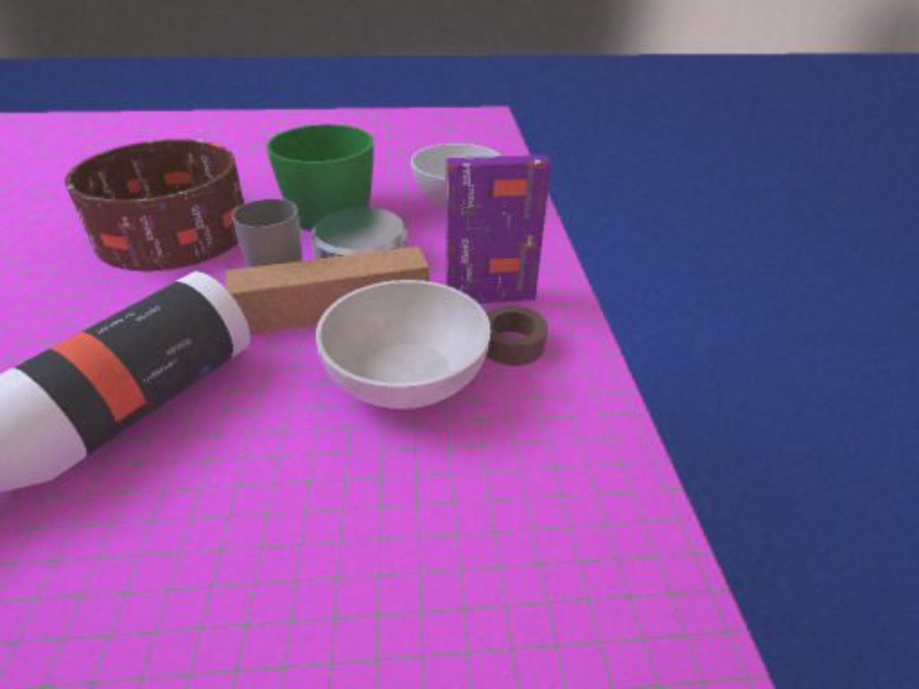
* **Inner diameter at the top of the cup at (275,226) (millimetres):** 47 mm
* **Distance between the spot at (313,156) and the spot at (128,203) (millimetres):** 195 mm
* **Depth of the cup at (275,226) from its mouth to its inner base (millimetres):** 63 mm
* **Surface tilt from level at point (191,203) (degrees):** 90 degrees
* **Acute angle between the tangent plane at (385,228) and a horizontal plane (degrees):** 0 degrees
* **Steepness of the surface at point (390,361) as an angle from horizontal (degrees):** 0 degrees
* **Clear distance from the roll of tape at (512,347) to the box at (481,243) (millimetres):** 31 mm
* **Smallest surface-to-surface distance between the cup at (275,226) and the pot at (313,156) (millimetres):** 62 mm
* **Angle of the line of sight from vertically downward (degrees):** 51 degrees
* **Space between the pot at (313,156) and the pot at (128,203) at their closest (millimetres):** 31 mm
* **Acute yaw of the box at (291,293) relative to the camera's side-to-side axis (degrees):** 16 degrees
